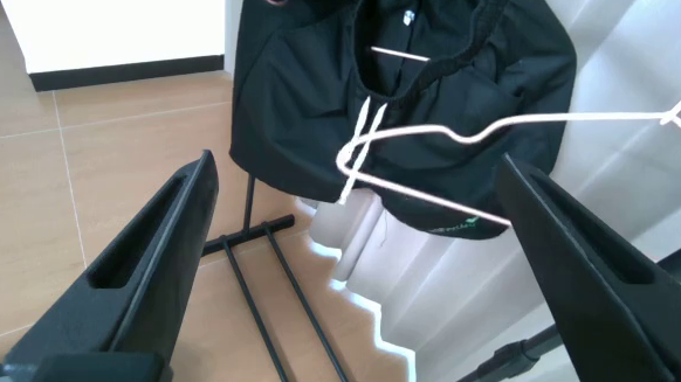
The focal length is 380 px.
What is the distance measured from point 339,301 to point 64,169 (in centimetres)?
109.5

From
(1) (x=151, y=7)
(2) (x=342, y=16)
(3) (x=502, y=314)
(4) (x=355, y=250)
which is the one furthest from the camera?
(1) (x=151, y=7)

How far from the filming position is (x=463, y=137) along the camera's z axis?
1.788 feet

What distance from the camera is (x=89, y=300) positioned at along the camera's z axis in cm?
9.0

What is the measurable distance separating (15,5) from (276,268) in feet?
4.422

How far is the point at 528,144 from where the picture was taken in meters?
0.561

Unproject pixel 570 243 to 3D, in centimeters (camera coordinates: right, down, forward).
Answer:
(6.9, 1.6, 11.5)

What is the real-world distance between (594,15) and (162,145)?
1449mm

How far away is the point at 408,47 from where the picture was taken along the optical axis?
51.5 centimetres

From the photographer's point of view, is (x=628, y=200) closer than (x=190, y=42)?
Yes

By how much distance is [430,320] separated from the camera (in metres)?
1.095

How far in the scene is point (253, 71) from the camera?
0.568 metres

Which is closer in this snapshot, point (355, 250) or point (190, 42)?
point (355, 250)

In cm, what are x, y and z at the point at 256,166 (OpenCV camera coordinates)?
(-15.6, -4.6, 69.4)

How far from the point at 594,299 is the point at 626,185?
58.2cm

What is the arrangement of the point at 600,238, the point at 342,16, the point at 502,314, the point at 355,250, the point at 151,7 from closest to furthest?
1. the point at 600,238
2. the point at 342,16
3. the point at 502,314
4. the point at 355,250
5. the point at 151,7

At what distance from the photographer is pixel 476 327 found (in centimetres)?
93.6

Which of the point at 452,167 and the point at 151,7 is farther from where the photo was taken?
the point at 151,7

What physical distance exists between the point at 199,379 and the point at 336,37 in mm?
981

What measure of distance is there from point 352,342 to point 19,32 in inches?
66.25

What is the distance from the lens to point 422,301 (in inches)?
41.88

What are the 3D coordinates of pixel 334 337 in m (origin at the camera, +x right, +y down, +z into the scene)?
(-0.023, 0.475, 1.233)

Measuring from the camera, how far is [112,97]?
1592mm
